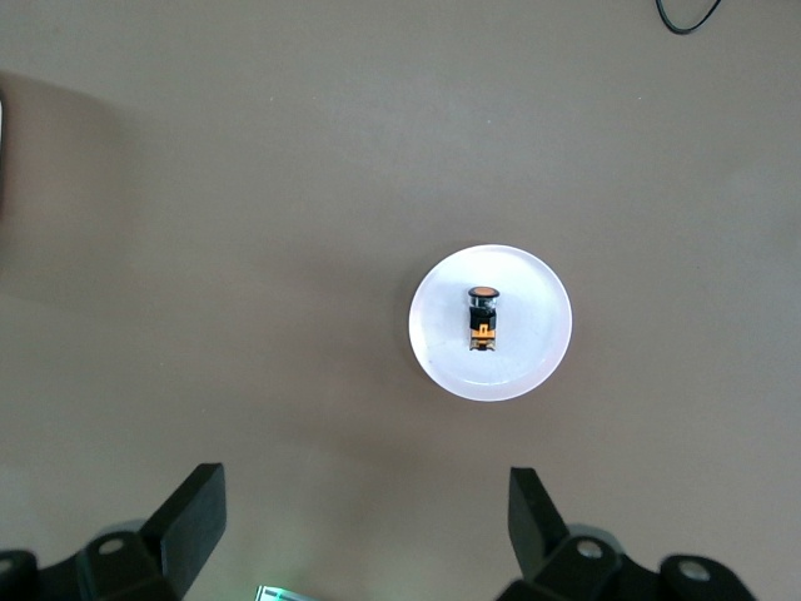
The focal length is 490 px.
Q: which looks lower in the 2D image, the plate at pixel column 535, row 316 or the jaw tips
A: the jaw tips
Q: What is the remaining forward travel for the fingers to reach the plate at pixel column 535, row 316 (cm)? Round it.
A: 40
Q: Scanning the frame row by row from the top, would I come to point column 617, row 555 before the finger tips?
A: no
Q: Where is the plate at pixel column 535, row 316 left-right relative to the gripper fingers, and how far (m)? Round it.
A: right: 0.17
